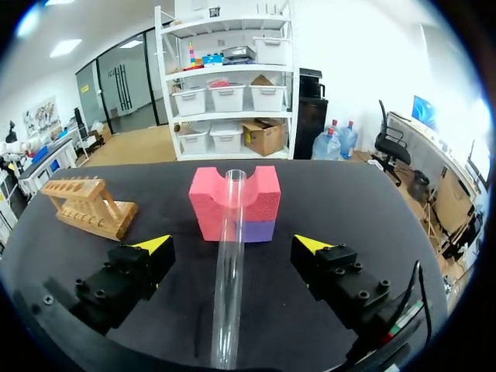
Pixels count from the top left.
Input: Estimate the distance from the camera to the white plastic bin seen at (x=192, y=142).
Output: 154.2 cm
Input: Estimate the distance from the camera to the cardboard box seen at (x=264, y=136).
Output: 139.3 cm
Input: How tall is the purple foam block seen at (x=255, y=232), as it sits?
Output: 3.7 cm
